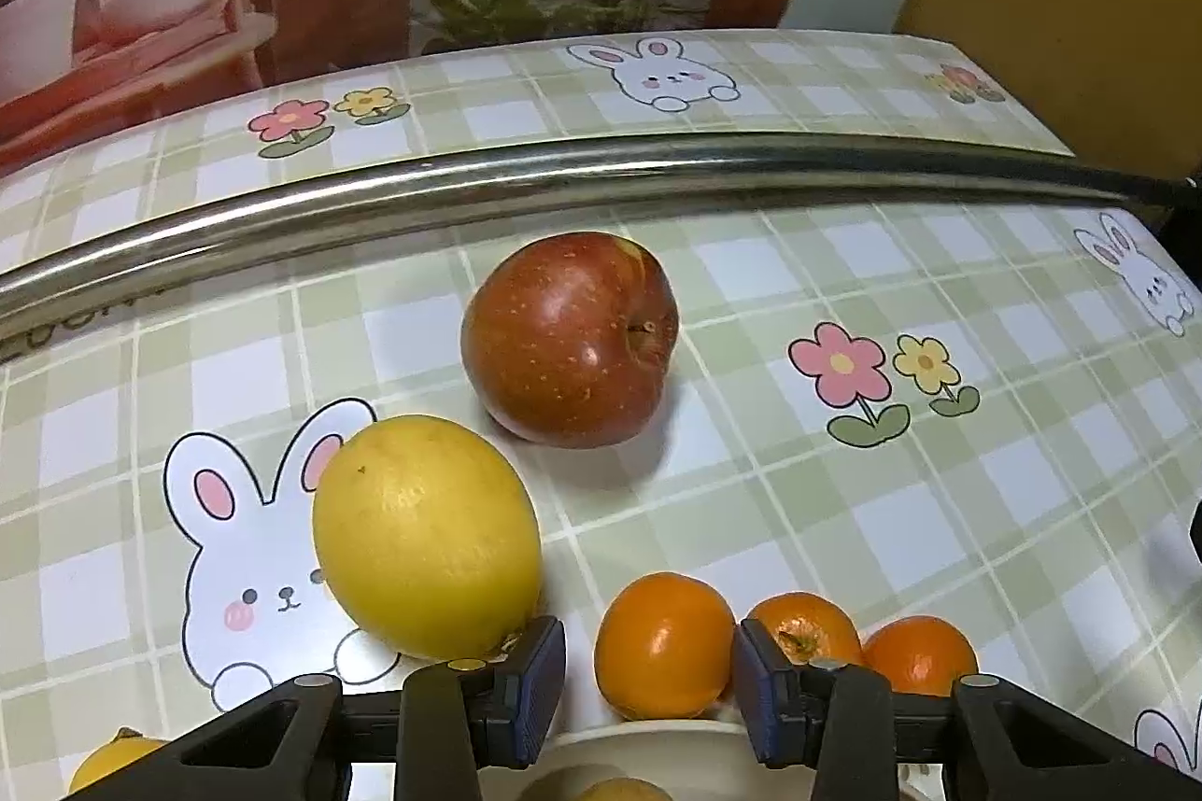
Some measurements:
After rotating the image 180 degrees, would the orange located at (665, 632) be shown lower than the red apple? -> no
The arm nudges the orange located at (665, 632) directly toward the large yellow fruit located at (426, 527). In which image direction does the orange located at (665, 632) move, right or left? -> left
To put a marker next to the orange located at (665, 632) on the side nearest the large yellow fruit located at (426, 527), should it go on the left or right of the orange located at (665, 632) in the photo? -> left
